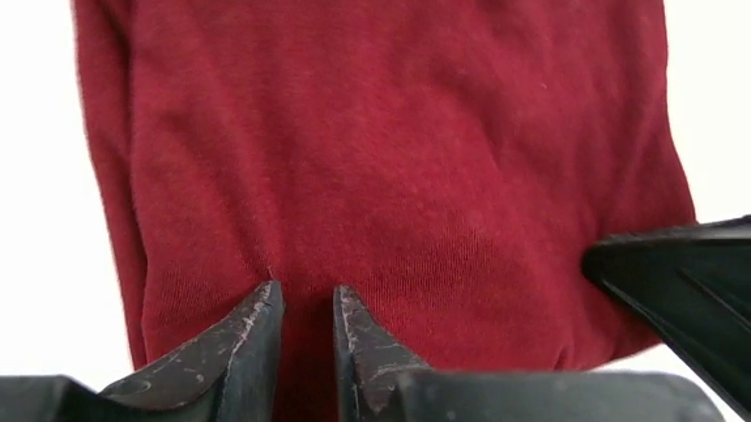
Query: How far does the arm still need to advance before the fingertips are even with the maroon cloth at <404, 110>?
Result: Roughly 5.7 centimetres.
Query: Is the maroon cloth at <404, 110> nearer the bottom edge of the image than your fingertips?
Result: No.
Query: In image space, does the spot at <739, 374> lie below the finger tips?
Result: Yes.
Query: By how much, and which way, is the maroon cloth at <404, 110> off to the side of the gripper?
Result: 3.1 centimetres to the right, roughly.
